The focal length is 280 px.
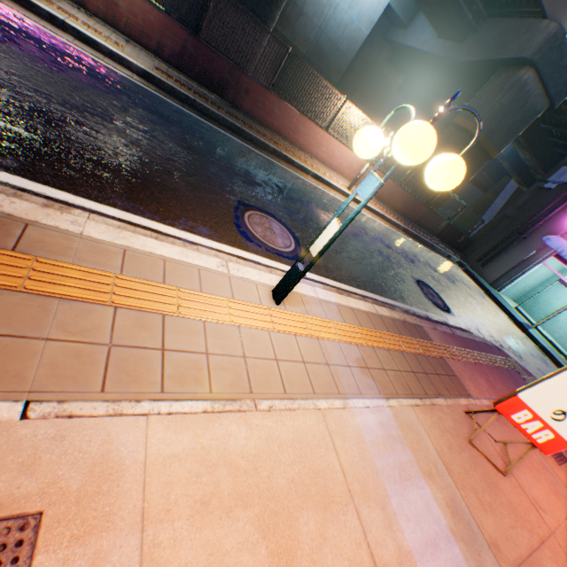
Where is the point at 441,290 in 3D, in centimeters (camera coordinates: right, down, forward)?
(530, 22, 951)

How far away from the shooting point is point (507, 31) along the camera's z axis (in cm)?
1331

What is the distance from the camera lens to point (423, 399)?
12.2 feet

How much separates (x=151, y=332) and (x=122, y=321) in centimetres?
22

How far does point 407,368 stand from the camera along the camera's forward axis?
404 centimetres

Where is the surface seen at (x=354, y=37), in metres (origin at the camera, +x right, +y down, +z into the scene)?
(4.57, -15.74, 18.16)

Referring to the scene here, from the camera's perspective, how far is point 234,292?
3.00 m

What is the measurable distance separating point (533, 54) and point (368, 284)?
14.9 meters

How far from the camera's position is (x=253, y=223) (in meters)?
4.88

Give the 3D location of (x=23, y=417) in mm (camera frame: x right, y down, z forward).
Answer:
(-1302, 672, 1420)

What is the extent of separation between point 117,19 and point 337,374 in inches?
397

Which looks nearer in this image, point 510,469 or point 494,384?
point 510,469

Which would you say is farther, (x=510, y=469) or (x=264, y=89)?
(x=264, y=89)

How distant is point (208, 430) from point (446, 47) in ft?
72.3

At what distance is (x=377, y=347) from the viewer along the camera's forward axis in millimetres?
3943

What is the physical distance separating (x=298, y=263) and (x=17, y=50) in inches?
216

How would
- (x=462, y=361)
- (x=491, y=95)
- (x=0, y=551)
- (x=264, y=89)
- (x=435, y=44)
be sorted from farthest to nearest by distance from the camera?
(x=435, y=44) > (x=491, y=95) > (x=264, y=89) > (x=462, y=361) > (x=0, y=551)

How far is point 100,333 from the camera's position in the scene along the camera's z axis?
1919 millimetres

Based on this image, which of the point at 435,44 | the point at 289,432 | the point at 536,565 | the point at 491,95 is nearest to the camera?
the point at 289,432

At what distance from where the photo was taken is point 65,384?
1610 millimetres

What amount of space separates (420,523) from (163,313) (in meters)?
2.74

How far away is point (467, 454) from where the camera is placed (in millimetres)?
3408

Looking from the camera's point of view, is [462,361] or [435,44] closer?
[462,361]
